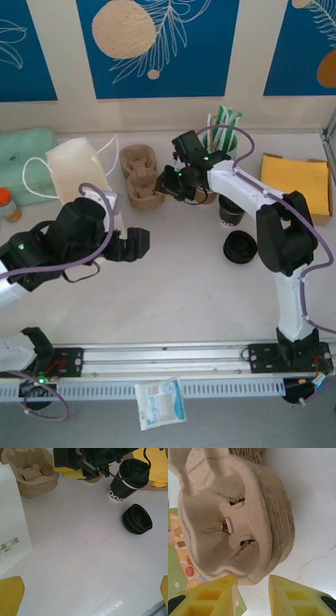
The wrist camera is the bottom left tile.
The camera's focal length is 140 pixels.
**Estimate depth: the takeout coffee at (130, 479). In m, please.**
0.342 meters

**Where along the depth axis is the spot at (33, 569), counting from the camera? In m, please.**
0.314 meters

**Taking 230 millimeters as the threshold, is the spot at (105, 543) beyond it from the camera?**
Yes

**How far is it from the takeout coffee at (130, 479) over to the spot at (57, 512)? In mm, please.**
209 millimeters

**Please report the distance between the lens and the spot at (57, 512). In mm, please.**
377 millimeters

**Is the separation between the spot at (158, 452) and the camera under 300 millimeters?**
No

